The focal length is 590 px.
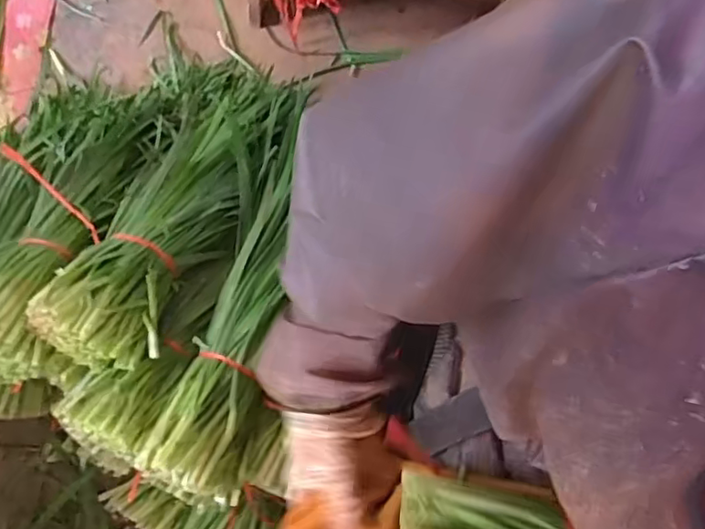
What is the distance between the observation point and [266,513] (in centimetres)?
69.6

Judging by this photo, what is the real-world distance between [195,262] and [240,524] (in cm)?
32.6

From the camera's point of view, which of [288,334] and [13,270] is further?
[13,270]

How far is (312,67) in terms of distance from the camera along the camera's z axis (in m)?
1.06

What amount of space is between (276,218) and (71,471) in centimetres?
55.3

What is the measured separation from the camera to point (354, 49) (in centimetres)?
108.9

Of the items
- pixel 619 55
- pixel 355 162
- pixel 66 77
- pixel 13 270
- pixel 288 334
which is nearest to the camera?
pixel 619 55

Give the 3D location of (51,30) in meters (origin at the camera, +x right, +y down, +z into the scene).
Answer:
(-0.550, -0.428, 1.076)

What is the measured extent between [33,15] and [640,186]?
47.52 inches

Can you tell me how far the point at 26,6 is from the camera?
1089mm

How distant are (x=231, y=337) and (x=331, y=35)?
679 millimetres

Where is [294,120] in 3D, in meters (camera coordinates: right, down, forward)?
(-0.077, -0.191, 0.783)

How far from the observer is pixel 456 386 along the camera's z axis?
18.12 inches

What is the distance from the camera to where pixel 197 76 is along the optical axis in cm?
100.1

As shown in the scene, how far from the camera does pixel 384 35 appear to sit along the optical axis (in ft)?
3.56

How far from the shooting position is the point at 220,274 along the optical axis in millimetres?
689

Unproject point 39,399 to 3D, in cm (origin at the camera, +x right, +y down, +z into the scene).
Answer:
(-44.9, 19.5, 84.5)

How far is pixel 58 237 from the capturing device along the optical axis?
0.67 meters

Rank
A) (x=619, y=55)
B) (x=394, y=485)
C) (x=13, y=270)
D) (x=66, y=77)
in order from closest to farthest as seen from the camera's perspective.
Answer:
(x=619, y=55), (x=394, y=485), (x=13, y=270), (x=66, y=77)

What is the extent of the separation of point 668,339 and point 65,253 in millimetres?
625

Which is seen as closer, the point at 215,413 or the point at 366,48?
the point at 215,413

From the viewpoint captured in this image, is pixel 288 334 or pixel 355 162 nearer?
pixel 355 162

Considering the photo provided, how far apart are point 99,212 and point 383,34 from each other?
63.6 cm
